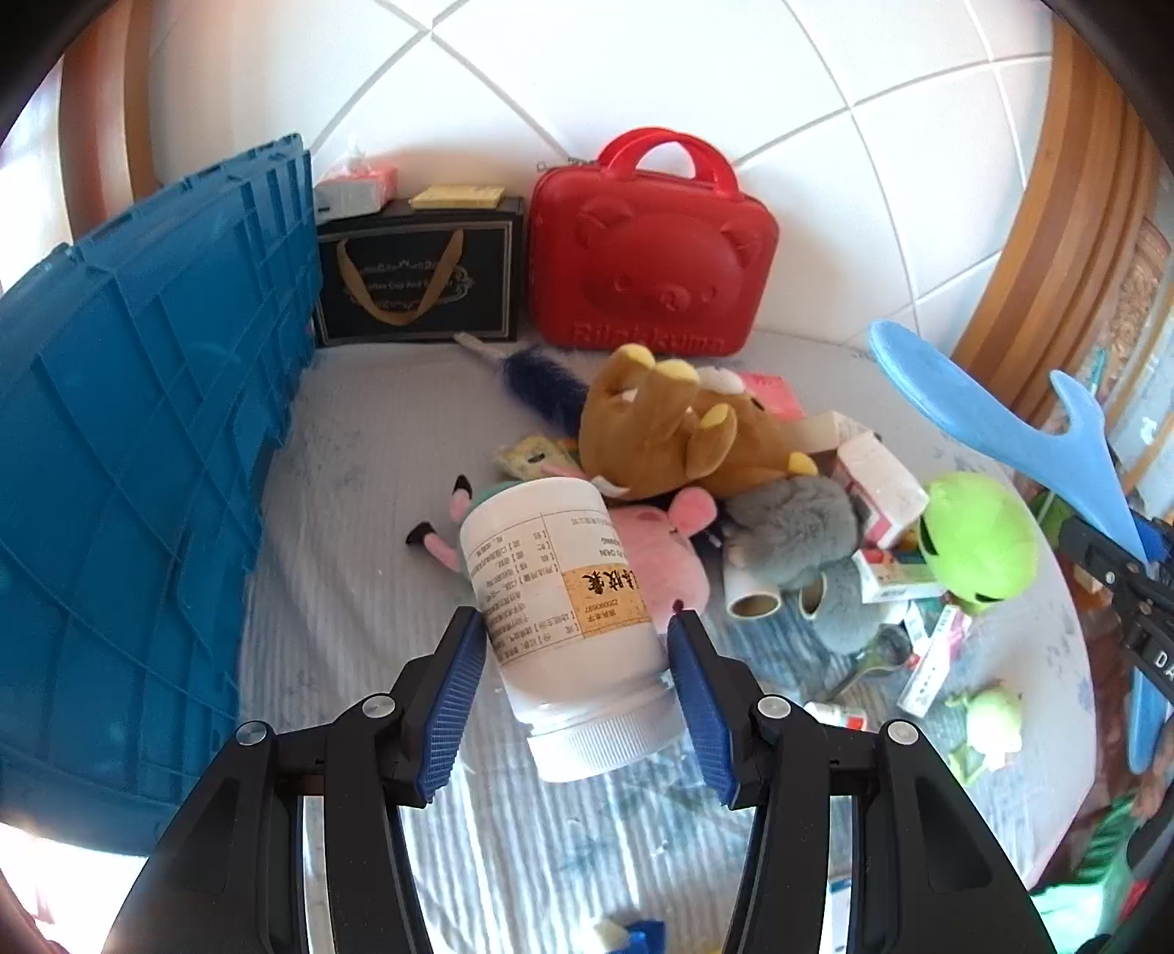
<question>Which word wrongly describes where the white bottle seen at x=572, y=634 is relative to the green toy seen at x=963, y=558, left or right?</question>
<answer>Right.</answer>
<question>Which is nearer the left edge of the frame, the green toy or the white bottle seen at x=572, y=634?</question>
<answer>The white bottle.</answer>
